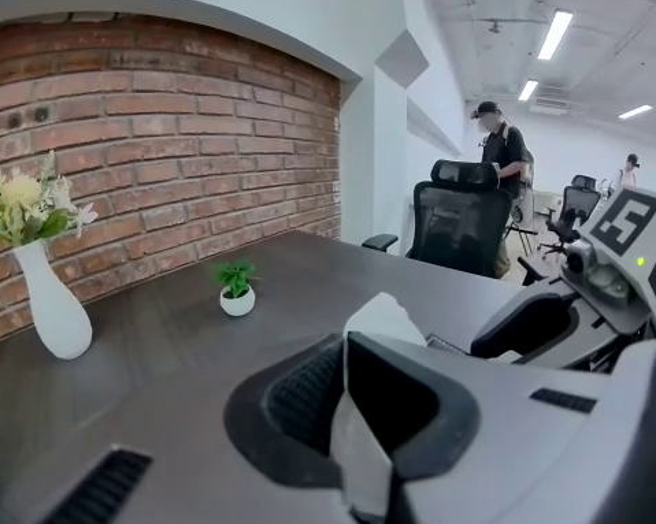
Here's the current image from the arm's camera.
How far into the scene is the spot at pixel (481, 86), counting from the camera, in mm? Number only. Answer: 3052
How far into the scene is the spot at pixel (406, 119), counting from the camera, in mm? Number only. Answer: 996
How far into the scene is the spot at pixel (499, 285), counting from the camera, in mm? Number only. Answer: 414
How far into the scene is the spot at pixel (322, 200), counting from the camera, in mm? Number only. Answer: 947
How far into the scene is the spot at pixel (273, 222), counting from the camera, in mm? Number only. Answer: 758
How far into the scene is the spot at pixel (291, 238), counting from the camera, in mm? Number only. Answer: 740
